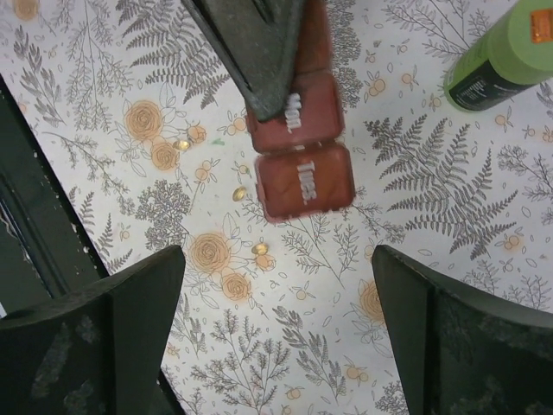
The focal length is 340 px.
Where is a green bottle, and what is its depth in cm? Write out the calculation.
Pixel: (510, 60)
Endpoints: (485, 34), (534, 85)
Span in the image = √((534 − 485)² + (85 − 34)²) = 71 px
Physical span ≈ 4.5 cm
Depth = focal length × physical span / span in the image = 340 × 4.5 / 71 = 21.5 cm
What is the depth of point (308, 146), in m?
0.138
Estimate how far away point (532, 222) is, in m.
0.293
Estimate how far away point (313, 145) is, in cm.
13.8
